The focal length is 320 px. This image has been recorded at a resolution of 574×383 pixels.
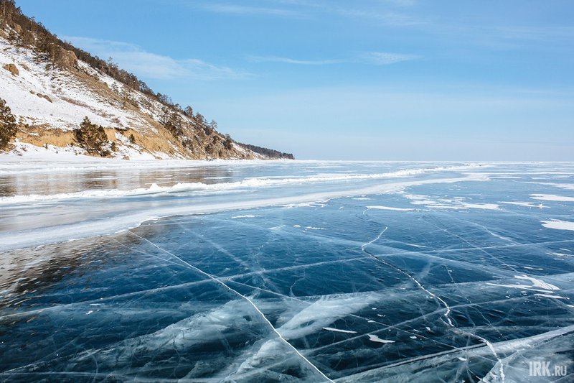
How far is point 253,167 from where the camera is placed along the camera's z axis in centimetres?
4194

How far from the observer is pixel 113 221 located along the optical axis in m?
7.55

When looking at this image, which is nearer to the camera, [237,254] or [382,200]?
[237,254]

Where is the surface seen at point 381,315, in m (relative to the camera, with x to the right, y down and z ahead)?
(0.98, 1.28, 3.33)

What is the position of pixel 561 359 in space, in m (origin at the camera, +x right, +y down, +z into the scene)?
(2.25, 1.38, 2.64)

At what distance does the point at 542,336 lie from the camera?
2951mm

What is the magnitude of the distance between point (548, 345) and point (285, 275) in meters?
2.82

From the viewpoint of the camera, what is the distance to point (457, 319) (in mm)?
3246

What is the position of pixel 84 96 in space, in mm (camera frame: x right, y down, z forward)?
(-37740, -17634, 59844)

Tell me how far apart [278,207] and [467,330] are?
7.55 m

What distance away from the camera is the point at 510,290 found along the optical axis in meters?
3.98

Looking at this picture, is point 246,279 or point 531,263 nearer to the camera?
point 246,279

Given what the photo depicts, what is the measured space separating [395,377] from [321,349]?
0.61 meters

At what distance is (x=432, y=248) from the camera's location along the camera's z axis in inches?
228

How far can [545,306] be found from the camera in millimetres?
3564

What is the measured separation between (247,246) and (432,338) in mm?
3532

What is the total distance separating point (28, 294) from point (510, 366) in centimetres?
483

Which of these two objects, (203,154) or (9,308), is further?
(203,154)

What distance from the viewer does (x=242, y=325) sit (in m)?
3.12

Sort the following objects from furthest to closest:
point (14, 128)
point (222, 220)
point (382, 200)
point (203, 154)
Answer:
point (203, 154) → point (14, 128) → point (382, 200) → point (222, 220)

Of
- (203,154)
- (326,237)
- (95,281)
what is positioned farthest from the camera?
(203,154)

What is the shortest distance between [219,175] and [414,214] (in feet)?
57.3

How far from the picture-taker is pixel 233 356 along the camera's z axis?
8.59 feet
